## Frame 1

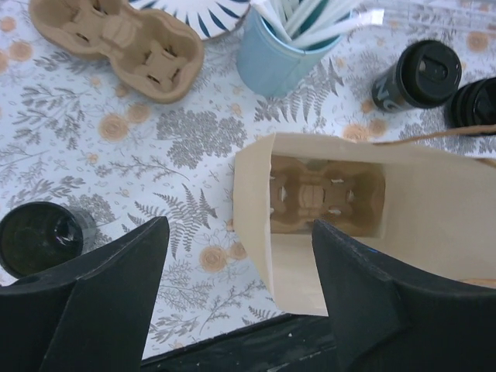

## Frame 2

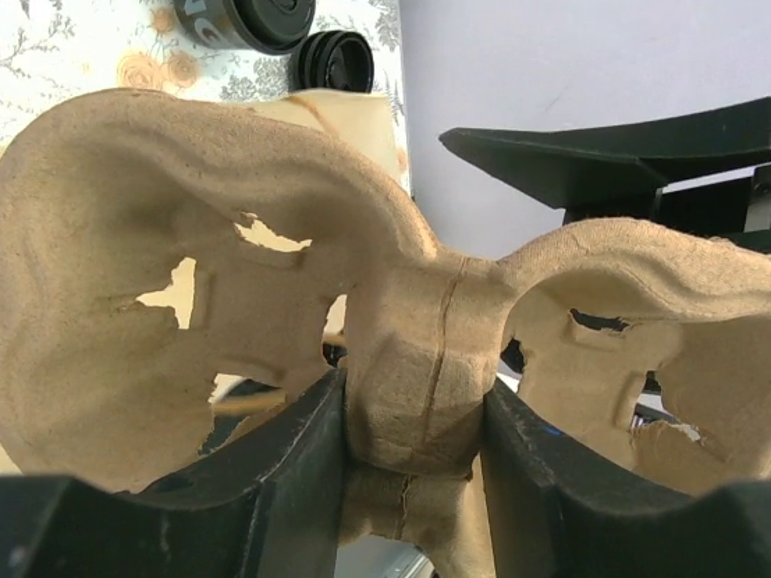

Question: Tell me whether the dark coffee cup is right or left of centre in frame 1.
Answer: right

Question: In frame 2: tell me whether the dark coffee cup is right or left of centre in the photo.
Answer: left

